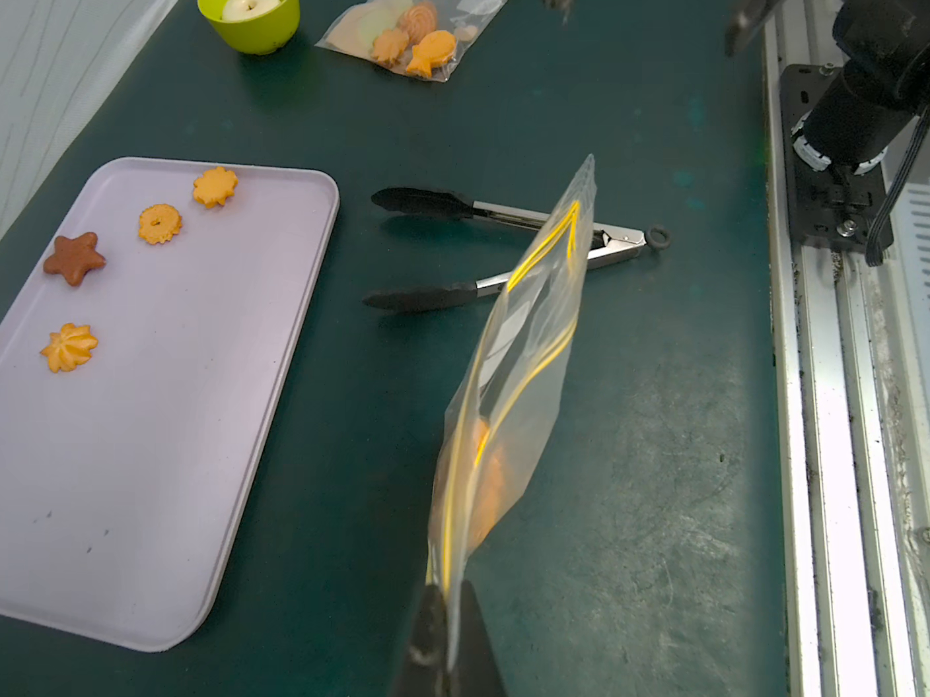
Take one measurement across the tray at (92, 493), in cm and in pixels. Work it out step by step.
True size ≈ 38.9 cm
Edge pixels: (28, 621), (175, 160)
Size in pixels = √((175 - 28)² + (621 - 160)²) = 484 px
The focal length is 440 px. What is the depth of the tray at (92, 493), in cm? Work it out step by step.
Distance from the camera = focal length · true size / size in pixels = 440 · 38.9 / 484 = 35.4 cm
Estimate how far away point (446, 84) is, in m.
0.474
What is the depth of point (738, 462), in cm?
30.3
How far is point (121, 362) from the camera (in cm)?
37.4
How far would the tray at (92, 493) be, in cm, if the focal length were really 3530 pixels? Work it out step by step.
Distance from the camera = focal length · true size / size in pixels = 3530 · 38.9 / 484 = 283.7 cm
